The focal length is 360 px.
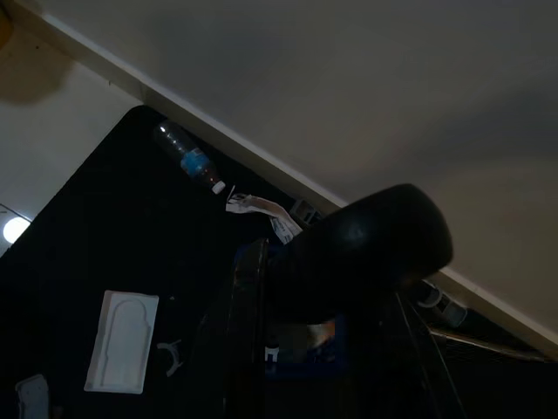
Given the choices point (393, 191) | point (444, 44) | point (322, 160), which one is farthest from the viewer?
point (322, 160)

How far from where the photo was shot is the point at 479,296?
75.1 centimetres

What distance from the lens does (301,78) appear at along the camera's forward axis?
1.565ft

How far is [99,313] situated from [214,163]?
14.09 inches

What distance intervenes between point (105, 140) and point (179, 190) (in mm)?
179

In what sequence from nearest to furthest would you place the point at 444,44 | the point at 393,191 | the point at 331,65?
1. the point at 393,191
2. the point at 444,44
3. the point at 331,65

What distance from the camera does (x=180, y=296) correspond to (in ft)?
2.209

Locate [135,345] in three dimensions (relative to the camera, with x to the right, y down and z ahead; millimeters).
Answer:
(-267, 244, 635)

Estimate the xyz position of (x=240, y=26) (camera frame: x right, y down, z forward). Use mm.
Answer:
(-56, -235, 452)

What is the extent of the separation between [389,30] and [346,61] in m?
0.067

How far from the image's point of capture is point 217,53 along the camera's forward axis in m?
0.515

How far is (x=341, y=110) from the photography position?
49.2cm

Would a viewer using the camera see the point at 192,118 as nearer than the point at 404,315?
No

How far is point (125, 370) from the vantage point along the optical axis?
2.046 ft

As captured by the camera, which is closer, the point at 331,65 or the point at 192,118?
the point at 331,65

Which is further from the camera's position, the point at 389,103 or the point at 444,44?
the point at 389,103

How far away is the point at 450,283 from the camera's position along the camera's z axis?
76.2cm

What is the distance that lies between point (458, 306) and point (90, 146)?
86.2 cm

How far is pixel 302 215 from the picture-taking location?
0.750 meters

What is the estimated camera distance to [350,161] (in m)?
0.584

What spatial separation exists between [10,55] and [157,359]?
2.235 feet

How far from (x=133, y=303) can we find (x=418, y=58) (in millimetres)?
601

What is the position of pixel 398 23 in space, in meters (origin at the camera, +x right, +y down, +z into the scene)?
(0.114, -0.185, 0.349)
